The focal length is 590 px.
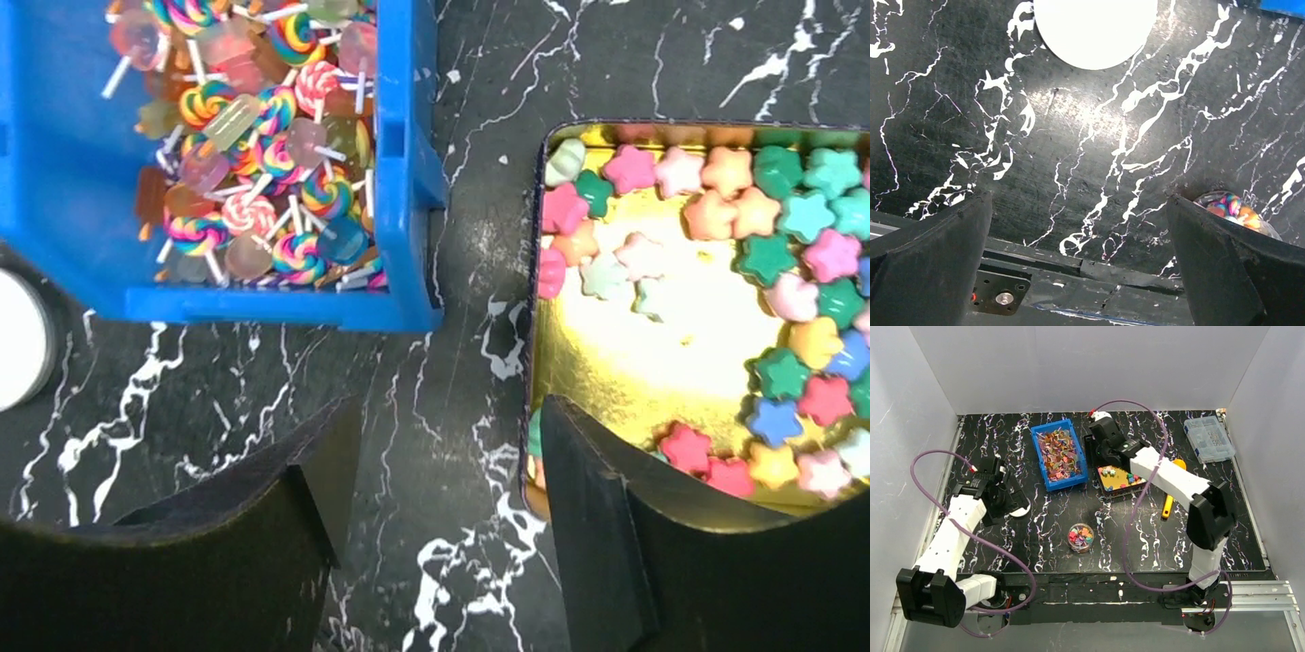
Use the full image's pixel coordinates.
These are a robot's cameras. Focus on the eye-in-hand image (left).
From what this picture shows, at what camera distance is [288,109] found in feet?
0.87

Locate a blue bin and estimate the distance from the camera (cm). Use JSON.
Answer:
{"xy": [56, 175], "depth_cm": 23.0}

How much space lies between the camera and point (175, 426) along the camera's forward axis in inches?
13.03

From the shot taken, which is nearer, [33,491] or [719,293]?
[719,293]

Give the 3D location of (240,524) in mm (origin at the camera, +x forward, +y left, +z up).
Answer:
(71, 23, -24)

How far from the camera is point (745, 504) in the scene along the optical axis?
0.07 metres

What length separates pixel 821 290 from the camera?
0.851 ft

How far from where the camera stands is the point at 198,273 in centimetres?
28.4

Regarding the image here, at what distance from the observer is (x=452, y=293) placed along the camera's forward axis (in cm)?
30.2

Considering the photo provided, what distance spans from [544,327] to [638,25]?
0.15m

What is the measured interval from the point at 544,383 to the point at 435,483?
7.9 cm

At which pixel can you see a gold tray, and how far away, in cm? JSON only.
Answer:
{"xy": [697, 367], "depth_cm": 28.1}

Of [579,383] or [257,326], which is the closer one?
[579,383]

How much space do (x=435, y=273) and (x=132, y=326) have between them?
0.17 metres

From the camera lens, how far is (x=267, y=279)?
28.5 centimetres

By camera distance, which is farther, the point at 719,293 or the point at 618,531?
the point at 719,293

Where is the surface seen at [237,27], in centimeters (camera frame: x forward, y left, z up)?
(26.0, 8.6, 13.1)

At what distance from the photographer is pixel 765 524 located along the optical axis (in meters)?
0.06

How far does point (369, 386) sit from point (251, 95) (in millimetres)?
151
